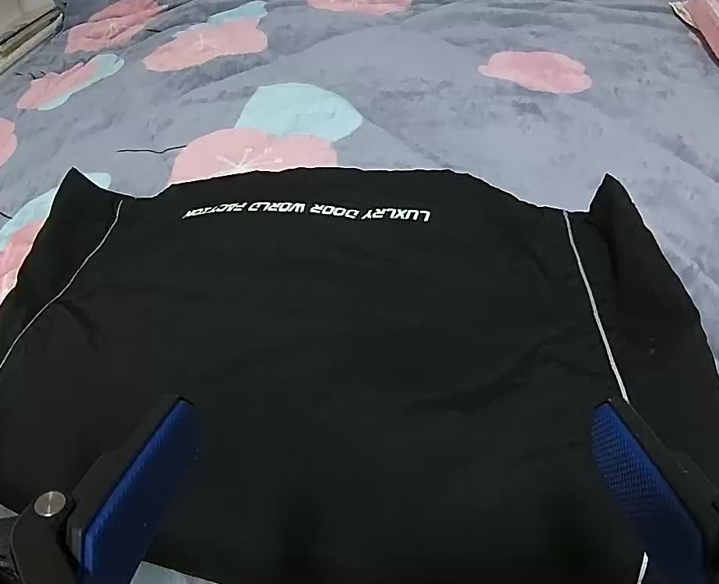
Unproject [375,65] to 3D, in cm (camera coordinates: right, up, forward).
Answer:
(1.9, 31.7, 62.2)

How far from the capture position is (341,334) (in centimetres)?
25.1

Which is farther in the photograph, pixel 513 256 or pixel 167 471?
pixel 513 256

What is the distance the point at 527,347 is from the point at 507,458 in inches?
2.86

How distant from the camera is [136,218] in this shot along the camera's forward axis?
369 mm

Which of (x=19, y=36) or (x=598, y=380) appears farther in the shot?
(x=19, y=36)

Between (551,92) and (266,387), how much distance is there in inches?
20.36

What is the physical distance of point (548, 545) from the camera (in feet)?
0.583

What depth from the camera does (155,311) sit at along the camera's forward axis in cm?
27.3

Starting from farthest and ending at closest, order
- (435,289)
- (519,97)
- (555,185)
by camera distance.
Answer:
(519,97) → (555,185) → (435,289)

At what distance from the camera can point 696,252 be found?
35.0 cm

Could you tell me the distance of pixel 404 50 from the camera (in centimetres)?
64.8

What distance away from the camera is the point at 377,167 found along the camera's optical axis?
1.574 feet

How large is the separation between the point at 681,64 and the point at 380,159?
54.2 cm

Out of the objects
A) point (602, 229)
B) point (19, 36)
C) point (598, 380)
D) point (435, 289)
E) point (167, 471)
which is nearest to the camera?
point (167, 471)

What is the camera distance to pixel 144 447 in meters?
0.091

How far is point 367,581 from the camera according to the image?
187 millimetres

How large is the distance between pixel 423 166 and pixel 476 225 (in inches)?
7.91

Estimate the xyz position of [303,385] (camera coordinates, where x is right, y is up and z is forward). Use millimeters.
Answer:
(-28, -46, 234)

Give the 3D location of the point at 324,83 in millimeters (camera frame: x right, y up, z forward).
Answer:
(-51, 279, 602)

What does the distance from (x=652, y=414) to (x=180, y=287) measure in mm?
278

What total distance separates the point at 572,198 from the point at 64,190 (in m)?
0.473

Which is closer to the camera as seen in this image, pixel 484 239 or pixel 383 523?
pixel 383 523
